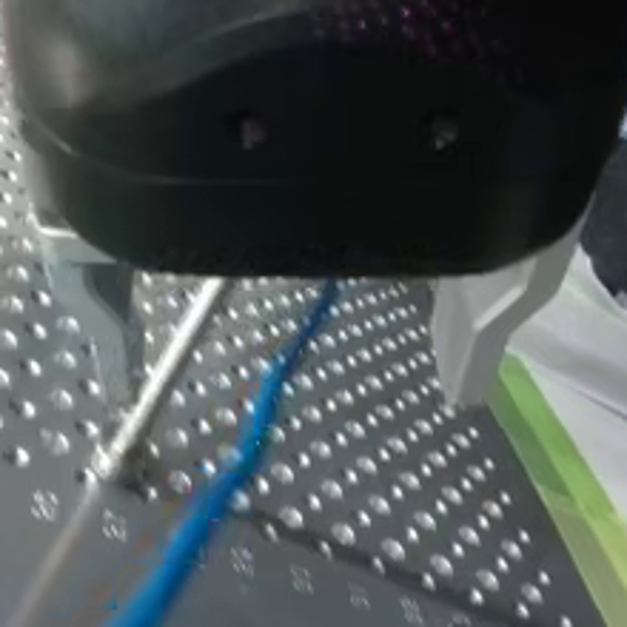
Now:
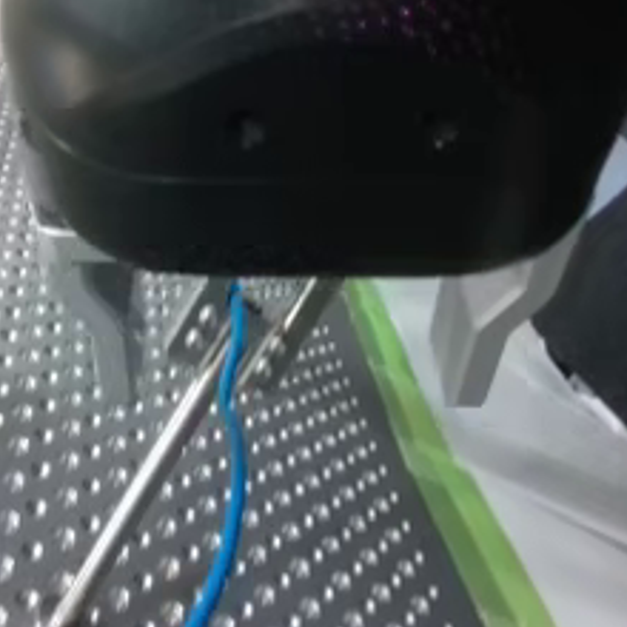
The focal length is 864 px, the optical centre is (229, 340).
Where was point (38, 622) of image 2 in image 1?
[99, 447]
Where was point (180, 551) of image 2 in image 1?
[235, 403]
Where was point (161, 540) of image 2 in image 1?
[216, 391]
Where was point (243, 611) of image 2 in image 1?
[300, 461]
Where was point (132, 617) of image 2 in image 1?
[190, 455]
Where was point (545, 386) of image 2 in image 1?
[592, 300]
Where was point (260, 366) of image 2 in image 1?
hidden
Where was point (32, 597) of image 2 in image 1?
[91, 427]
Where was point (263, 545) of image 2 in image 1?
[318, 407]
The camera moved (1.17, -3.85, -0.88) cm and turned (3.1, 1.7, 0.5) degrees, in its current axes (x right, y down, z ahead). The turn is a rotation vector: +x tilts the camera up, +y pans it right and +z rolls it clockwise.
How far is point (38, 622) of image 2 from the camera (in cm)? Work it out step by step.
Same point in image 1: (99, 447)
Lens distortion: small
Without the rotation = (99, 447) rotated by (-3.1, -1.7, -0.5) degrees = (73, 497)
Parallax in y = 497 - 622 = -125 px
Pixels from centre = 497 - 340 = 157 px
Depth = (focal length * move down - pixels from centre * move ahead) / parallax = (864 * (-3.85) - 157 * (-0.88)) / (-125) = (-3326.4 - (-138.16)) / (-125) = -3188.24 / (-125) = 25.5 cm
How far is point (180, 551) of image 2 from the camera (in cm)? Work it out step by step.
Same point in image 1: (235, 403)
Lens distortion: small
Without the rotation = (235, 403) rotated by (-3.1, -1.7, -0.5) degrees = (210, 450)
Parallax in y = 450 - 551 = -101 px
Pixels from centre = 450 - 340 = 110 px
Depth = (focal length * move down - pixels from centre * move ahead) / parallax = (864 * (-3.85) - 110 * (-0.88)) / (-101) = (-3326.4 - (-96.8)) / (-101) = -3229.6 / (-101) = 32.0 cm
